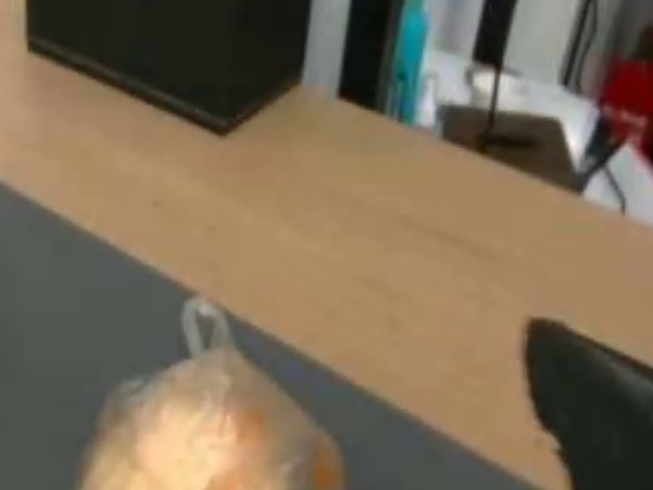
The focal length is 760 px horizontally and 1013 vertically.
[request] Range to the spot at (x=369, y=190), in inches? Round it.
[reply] 21 in.
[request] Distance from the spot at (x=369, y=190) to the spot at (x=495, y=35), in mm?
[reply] 852 mm.
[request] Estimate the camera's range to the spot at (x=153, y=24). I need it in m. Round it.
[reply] 0.57 m.
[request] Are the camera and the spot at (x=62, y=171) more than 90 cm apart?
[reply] No.
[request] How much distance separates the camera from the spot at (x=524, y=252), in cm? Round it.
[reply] 51 cm.
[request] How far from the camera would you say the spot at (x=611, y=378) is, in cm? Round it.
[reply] 12 cm.
